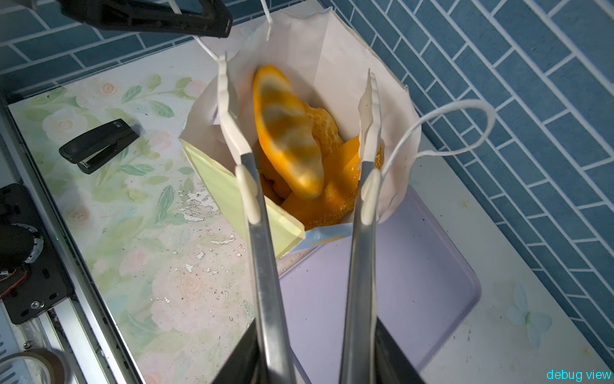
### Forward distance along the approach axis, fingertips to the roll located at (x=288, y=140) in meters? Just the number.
0.139

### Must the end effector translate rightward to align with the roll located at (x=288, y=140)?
nope

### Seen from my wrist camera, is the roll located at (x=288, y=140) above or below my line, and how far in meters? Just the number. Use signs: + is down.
-0.045

